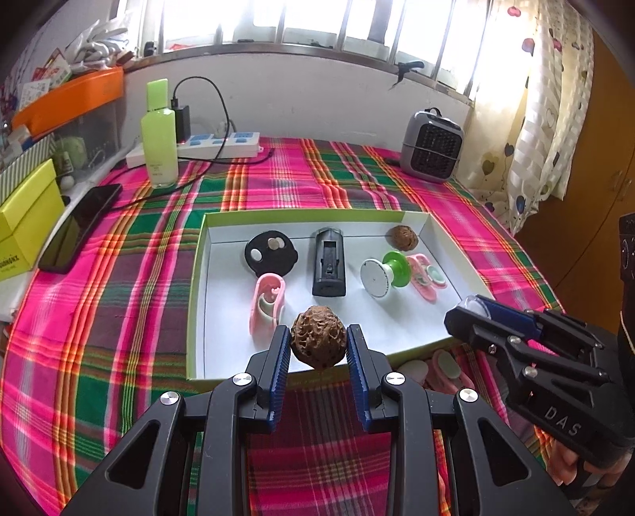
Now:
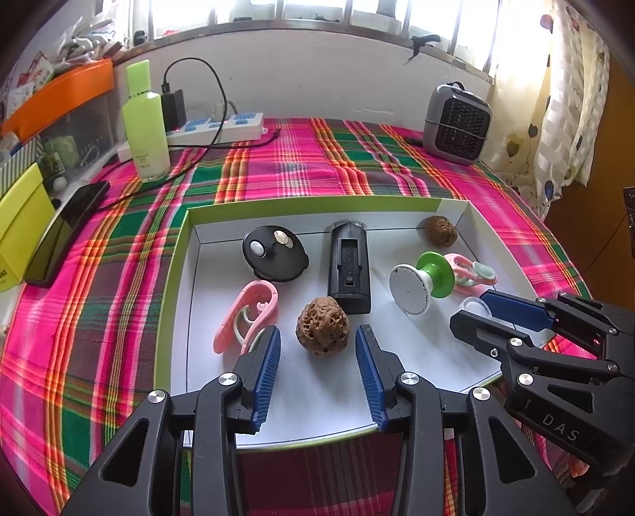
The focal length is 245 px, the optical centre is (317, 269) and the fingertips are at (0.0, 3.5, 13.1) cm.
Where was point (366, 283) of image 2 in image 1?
[342, 272]
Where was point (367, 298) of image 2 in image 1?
[343, 283]
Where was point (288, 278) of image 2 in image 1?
[284, 271]
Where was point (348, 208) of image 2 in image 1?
[330, 218]
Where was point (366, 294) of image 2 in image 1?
[342, 280]
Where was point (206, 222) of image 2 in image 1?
[217, 225]
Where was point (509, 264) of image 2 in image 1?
[464, 265]
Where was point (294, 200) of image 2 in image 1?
[287, 211]
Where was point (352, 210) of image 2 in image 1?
[333, 221]
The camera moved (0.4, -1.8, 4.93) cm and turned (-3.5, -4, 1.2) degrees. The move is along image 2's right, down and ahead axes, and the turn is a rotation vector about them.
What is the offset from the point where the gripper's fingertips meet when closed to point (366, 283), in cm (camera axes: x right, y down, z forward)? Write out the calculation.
Match in image 1: (342, 272)
Lens distortion: small
With the camera's turn undone = (342, 272) rotated by (3.5, 4, -1.2) degrees = (359, 256)
Parallax in y = 256 − 283 = -27 px
Pixels from centre = 256 − 269 = -13 px
Depth = (focal length × move down − pixels from centre × move ahead) ÷ parallax = (245 × (-1.8) − (-13) × 4.93) ÷ (-27) = (-441 − (-64.09)) ÷ (-27) = -376.91 ÷ (-27) = 14.0 cm
Right of the camera = (x − centre x) × depth ÷ focal length = (366 − 317) × 14.0 ÷ 245 = 2.8 cm
Down from the camera = (y − centre y) × depth ÷ focal length = (283 − 269) × 14.0 ÷ 245 = 0.8 cm
From the fingertips = (right, down, depth) − fingertips = (2.8, 0.8, 14.0) − (0.0, 3.5, 13.1) = (2.8, -2.7, 0.9) cm
If I closed now, would that point be between the fingertips? no
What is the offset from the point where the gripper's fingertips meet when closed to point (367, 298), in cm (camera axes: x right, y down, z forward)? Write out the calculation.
Match in image 1: (343, 283)
Lens distortion: small
With the camera's turn undone = (343, 283) rotated by (3.5, 4, -1.2) degrees = (361, 267)
Parallax in y = 267 − 298 = -31 px
Pixels from centre = 267 − 269 = -2 px
Depth = (focal length × move down − pixels from centre × move ahead) ÷ parallax = (245 × (-1.8) − (-2) × 4.93) ÷ (-31) = (-441 − (-9.86)) ÷ (-31) = -431.14 ÷ (-31) = 13.9 cm
Right of the camera = (x − centre x) × depth ÷ focal length = (367 − 317) × 13.9 ÷ 245 = 2.8 cm
Down from the camera = (y − centre y) × depth ÷ focal length = (298 − 269) × 13.9 ÷ 245 = 1.6 cm
From the fingertips = (right, down, depth) − fingertips = (2.8, 1.6, 13.9) − (0.0, 3.5, 13.1) = (2.8, -1.9, 0.8) cm
If I closed now, would that point be between the fingertips? maybe
